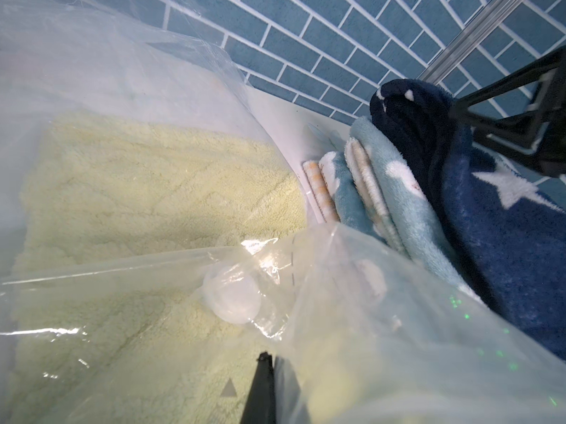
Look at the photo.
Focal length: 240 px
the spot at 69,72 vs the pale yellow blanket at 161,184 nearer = The pale yellow blanket at 161,184.
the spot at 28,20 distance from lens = 10 in.
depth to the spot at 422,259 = 10 in.
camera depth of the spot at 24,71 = 9 in.
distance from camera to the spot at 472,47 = 22 in.
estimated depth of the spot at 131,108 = 10 in.
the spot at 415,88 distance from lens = 11 in.
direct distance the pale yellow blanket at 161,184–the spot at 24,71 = 7 in.
